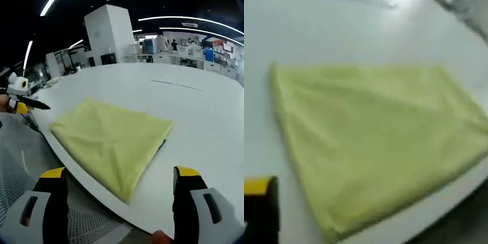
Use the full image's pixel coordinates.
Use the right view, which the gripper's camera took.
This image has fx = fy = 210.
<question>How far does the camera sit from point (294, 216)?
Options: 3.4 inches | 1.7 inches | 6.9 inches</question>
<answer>6.9 inches</answer>
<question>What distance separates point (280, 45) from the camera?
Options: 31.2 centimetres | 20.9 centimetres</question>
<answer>31.2 centimetres</answer>
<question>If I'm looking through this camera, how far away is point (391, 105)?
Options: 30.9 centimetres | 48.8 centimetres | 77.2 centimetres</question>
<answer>30.9 centimetres</answer>
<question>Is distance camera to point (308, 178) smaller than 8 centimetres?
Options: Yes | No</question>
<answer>No</answer>
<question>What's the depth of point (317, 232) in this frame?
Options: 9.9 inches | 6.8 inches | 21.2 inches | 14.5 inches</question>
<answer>6.8 inches</answer>
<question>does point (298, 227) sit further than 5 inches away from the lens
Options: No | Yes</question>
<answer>Yes</answer>
